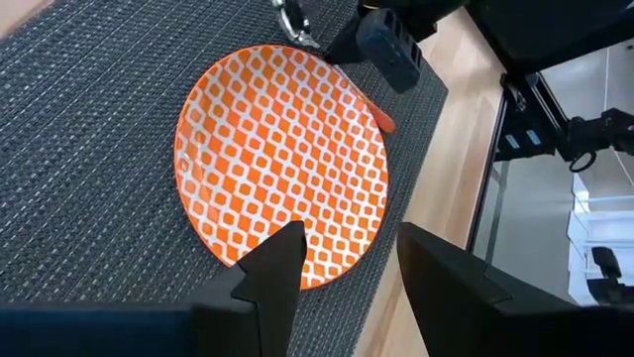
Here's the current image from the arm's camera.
> What is the direct line distance between the point at (113, 218) and the point at (619, 38), in centimetres?
70.5
> Camera-to-point at (184, 225) range, in centimetres?
24.5
> Say the depth of the point at (186, 188). [centimetres]
23.4
> Distance of the point at (330, 36) from the lens, in centimetres?
35.6
> Of the point at (619, 38) and the point at (113, 218), which one is farther from the camera?
point at (619, 38)
> which is nearer, the point at (49, 337) or the point at (73, 178)
point at (49, 337)
> How far is the point at (330, 36) to the point at (184, 225), in centimetres?
25.3
